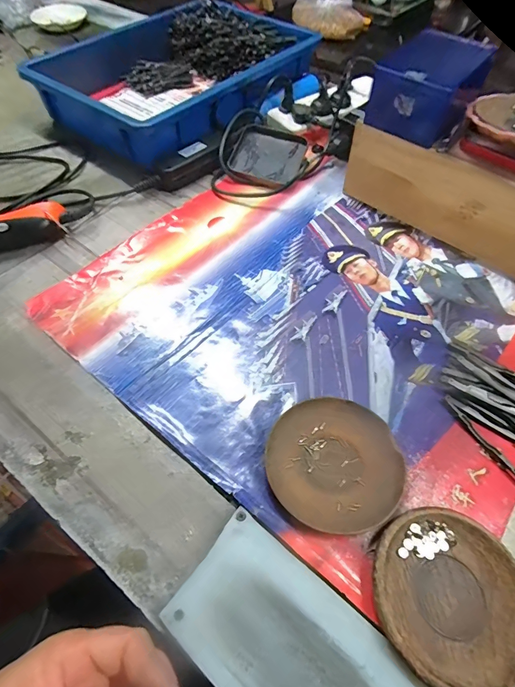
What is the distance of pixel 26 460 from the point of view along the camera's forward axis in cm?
33.0

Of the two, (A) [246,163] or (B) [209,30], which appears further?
(B) [209,30]

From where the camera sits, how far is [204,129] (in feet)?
1.883

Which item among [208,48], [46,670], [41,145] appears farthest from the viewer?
[208,48]

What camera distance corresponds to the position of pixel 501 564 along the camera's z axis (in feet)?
0.895

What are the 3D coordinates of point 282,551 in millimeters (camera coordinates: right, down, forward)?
(19, 160, 282)

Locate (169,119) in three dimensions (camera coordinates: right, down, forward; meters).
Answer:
(-0.117, -0.297, 0.520)

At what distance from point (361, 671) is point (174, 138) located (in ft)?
2.028

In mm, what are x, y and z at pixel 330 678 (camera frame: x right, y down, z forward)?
(49, 222, 238)

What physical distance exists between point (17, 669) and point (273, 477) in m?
0.191

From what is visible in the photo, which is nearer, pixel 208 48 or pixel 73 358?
pixel 73 358

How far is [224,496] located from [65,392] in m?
0.188

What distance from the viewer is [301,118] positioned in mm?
599

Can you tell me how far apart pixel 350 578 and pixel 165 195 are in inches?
19.99

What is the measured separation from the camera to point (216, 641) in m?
0.249

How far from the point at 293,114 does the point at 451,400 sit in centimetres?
49.9

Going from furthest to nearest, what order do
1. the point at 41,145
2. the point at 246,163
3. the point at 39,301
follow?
the point at 41,145 → the point at 246,163 → the point at 39,301

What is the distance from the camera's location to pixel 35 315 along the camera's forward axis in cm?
42.3

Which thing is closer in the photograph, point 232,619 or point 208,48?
point 232,619

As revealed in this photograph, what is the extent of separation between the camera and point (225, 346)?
0.396 meters

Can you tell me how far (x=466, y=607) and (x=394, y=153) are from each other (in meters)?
0.469

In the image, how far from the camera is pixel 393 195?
1.659 feet

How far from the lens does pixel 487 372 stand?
1.204 feet
